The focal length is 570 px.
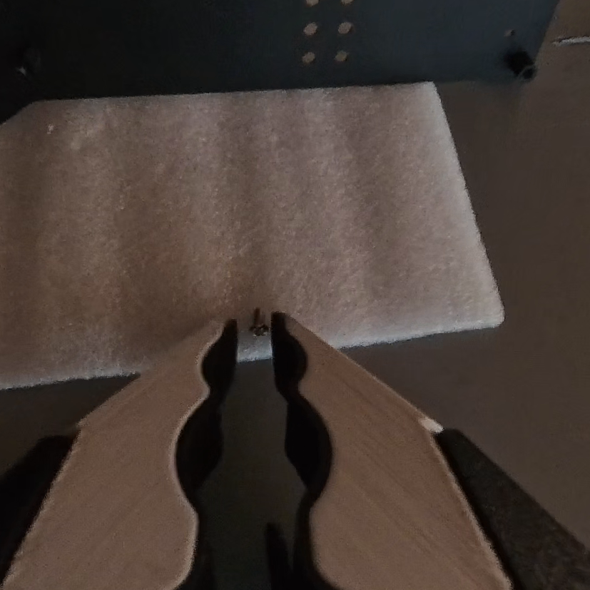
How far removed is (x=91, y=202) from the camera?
0.570ft

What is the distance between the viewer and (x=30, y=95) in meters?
0.181

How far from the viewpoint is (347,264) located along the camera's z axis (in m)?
0.166

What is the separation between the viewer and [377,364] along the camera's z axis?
15.3 cm

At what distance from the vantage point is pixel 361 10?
179 millimetres

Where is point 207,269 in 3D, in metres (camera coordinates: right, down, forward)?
(-0.025, -0.006, 0.164)

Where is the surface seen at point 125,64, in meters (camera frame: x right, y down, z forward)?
(-0.050, -0.066, 0.180)

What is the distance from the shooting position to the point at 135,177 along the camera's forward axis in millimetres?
178

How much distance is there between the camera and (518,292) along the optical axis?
6.42 inches

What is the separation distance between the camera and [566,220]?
17.4 cm

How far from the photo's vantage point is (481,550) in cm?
7.2

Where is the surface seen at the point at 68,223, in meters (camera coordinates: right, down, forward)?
(-0.067, -0.020, 0.170)
